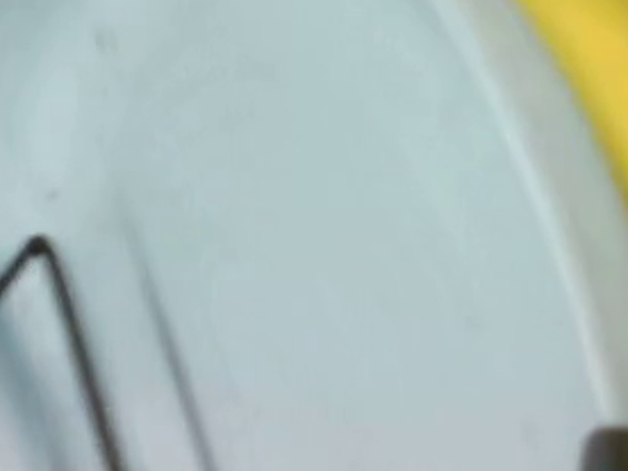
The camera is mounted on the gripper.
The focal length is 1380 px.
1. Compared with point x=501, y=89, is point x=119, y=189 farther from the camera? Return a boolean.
true
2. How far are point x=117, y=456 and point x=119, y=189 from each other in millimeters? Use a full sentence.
The straight-line distance between point x=117, y=456 and point x=119, y=189 is 55 mm.
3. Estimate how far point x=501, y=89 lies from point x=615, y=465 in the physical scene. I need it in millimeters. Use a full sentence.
The real-world distance between point x=615, y=465 and point x=501, y=89 is approximately 55 mm.
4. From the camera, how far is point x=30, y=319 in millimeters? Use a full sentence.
The camera is separated from point x=30, y=319 by 295 mm.
